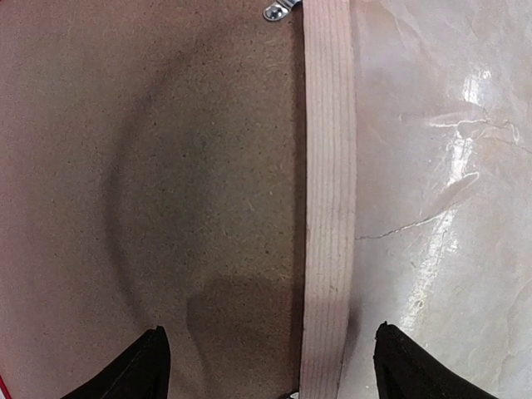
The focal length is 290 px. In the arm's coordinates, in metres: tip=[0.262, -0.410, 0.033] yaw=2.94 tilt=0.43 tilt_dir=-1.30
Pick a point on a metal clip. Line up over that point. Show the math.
Metal clip: pixel (274, 12)
Spot straight below the gripper: (280, 318)
Error right in the picture ≈ 0.001 m
Error up in the picture ≈ 0.126 m
Picture right, in the arm's axes = (cos(yaw), sin(yaw)) = (cos(2.94), sin(2.94)) = (-0.980, 0.200)
Picture up, in the arm's axes = (-sin(yaw), cos(yaw)) = (-0.200, -0.980)
Move = error right * picture right + error up * picture up = 0.001 * (-0.980, 0.200) + 0.126 * (-0.200, -0.980) = (-0.026, -0.123) m
Target = tip + move = (0.262, -0.410) + (-0.026, -0.123) = (0.236, -0.533) m
Length of the move = sqrt((-0.026)^2 + (-0.123)^2) = 0.126 m
Lined up already (within 0.02 m)? 0.126 >= 0.02, so no
